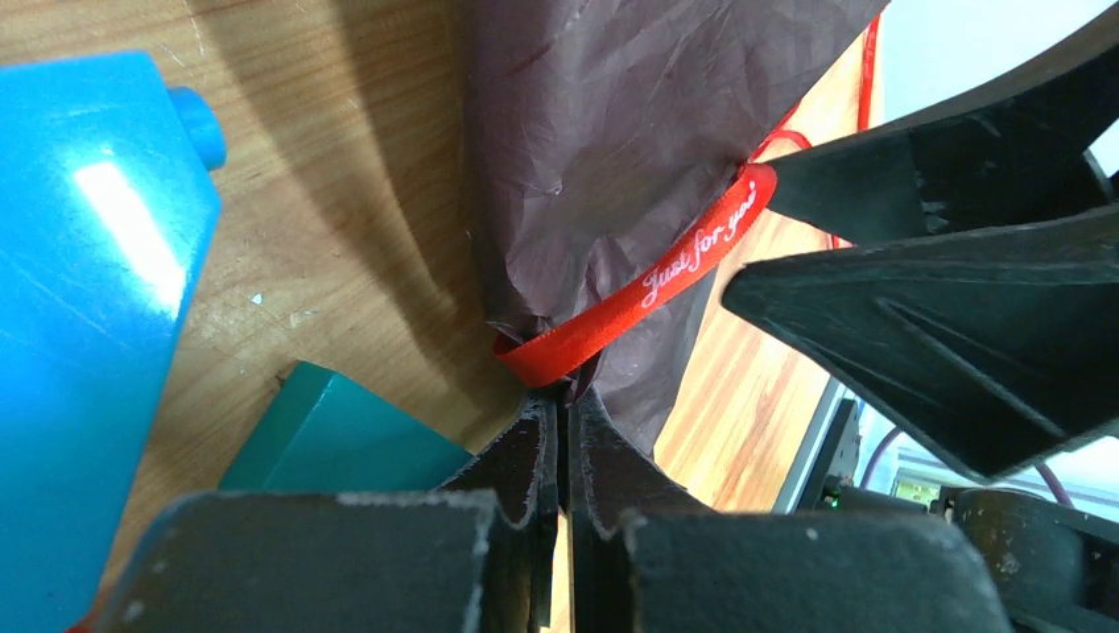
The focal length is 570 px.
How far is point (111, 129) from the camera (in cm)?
5.3
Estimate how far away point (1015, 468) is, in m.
0.133
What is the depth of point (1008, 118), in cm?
15.3
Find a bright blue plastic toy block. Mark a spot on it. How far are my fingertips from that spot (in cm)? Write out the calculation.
Where the fingertips would meet: at (564, 388), depth ≈ 14.9 cm
Bright blue plastic toy block: at (110, 139), depth ≈ 5.3 cm
Ahead = object depth − fingertip depth = 5.3 − 14.9 = -9.6 cm
Right of the fingertips ≈ -4.2 cm
Down from the fingertips ≈ -3.5 cm
Straight-line distance = √(ahead² + right² + down²) = √((-9.6)² + (-4.2)² + (-3.5)²) = 11.0 cm
